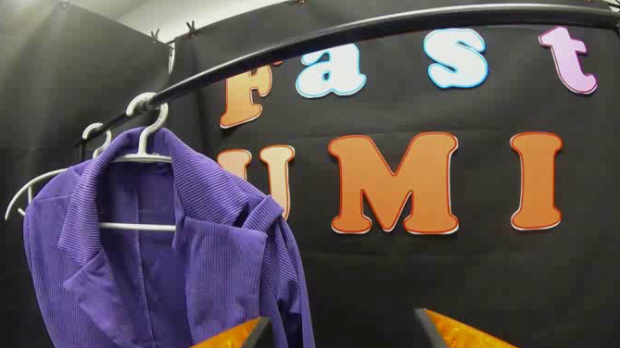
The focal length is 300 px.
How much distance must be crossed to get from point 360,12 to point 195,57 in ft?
2.65

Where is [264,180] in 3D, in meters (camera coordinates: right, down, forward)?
(-0.159, 0.027, 1.029)

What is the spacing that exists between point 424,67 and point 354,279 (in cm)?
78.8

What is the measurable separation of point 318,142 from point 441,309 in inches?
27.90

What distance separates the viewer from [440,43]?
31.29 inches

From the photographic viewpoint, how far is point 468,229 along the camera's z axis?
28.56 inches

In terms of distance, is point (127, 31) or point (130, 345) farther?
point (127, 31)

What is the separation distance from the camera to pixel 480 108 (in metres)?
0.73

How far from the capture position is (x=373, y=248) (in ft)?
2.77

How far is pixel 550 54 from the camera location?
0.63 meters

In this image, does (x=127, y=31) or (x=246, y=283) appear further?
(x=127, y=31)

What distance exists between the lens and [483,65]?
2.401 feet

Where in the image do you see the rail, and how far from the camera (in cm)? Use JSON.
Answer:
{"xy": [386, 28], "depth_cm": 17.7}

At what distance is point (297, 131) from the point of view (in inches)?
38.80

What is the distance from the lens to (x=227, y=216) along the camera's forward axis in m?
0.37

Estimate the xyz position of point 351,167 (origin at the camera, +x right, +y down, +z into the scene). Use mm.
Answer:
(124, -21, 881)

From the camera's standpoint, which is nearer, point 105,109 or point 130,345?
point 130,345

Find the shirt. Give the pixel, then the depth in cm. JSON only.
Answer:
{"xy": [155, 267], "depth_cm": 37.9}

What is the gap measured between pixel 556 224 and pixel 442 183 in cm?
37.8
